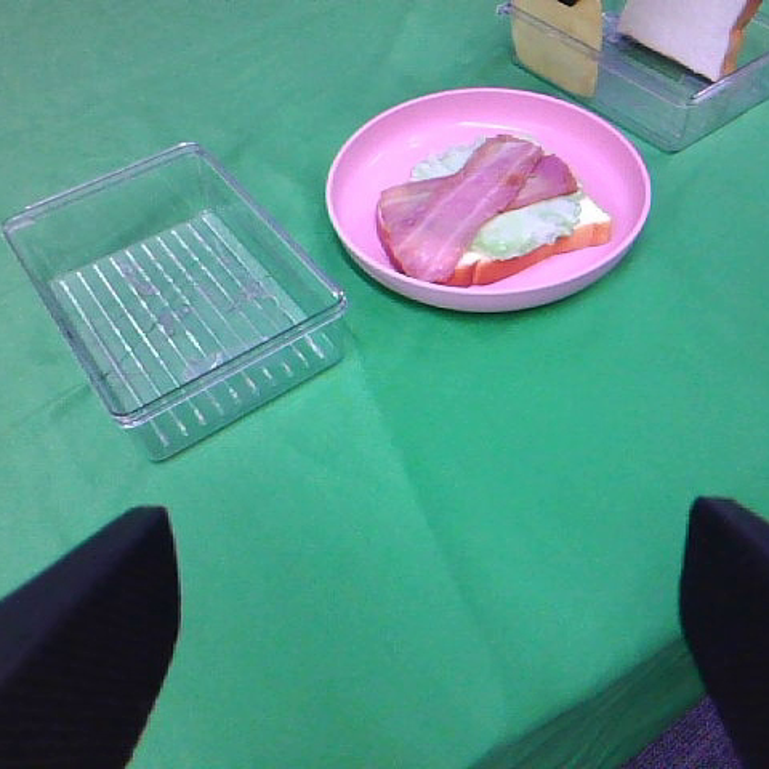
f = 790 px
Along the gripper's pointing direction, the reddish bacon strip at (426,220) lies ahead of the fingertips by 393mm.
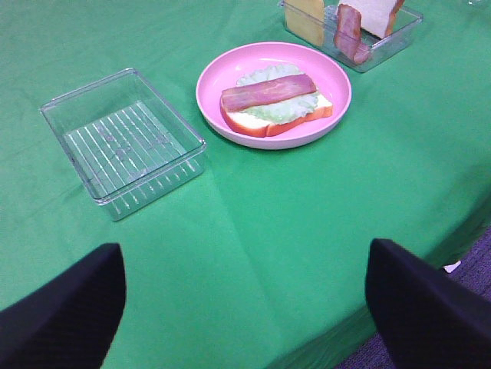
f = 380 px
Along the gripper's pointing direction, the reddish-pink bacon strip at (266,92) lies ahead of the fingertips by 412mm.
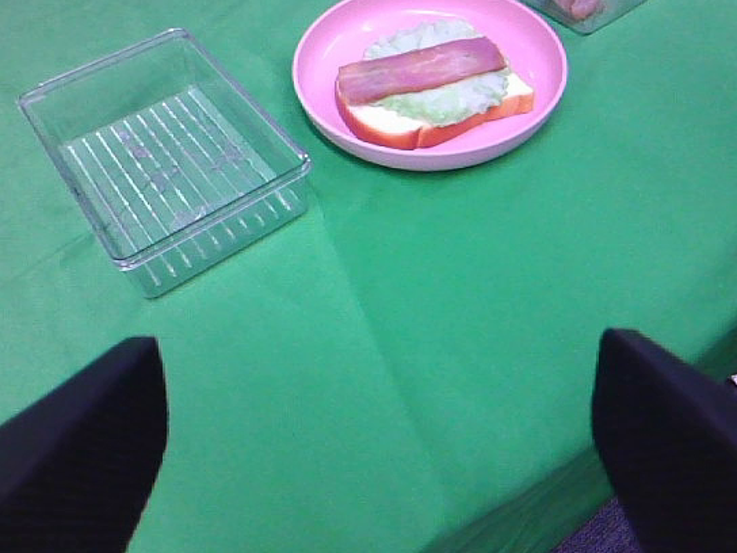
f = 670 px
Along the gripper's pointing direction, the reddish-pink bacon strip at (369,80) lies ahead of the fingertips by 406mm.
